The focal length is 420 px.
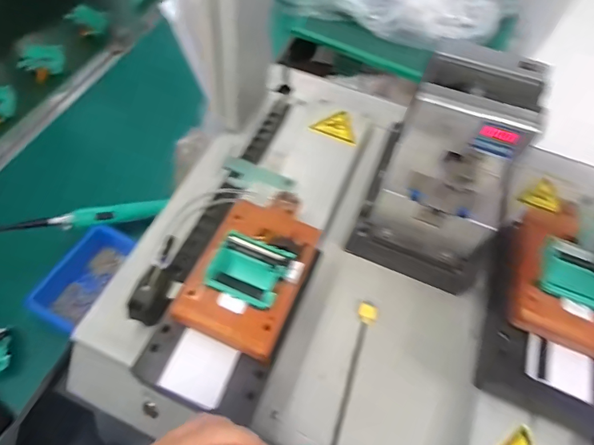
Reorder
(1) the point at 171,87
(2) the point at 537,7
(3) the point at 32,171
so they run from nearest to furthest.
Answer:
1. (3) the point at 32,171
2. (1) the point at 171,87
3. (2) the point at 537,7

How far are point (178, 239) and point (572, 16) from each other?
1.06 metres

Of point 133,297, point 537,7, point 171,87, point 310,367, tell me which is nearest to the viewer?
point 133,297

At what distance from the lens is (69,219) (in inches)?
22.42

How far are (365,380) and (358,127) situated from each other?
1.232 ft

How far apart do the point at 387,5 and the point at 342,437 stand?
3.193 ft

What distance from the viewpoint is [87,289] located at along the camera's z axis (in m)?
0.58

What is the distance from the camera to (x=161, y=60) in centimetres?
90.9

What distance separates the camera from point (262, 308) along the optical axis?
1.278ft

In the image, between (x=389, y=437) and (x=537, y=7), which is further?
(x=537, y=7)

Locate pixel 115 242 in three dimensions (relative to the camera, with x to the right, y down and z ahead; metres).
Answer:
(-0.279, 0.030, 0.614)

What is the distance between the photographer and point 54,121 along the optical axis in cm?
76.8

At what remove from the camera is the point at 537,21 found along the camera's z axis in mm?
1241

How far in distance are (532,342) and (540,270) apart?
73 mm

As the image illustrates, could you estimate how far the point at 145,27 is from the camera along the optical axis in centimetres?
96.2

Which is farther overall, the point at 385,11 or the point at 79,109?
the point at 385,11

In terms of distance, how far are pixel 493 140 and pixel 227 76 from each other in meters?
0.33

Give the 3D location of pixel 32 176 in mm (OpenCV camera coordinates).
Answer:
(-503, -89, 749)

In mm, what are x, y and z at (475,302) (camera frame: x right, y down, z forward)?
(214, 97, 524)

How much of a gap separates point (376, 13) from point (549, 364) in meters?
0.89

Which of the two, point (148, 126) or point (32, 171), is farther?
point (148, 126)

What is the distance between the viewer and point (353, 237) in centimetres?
52.3

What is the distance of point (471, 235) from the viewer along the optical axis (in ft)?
1.54
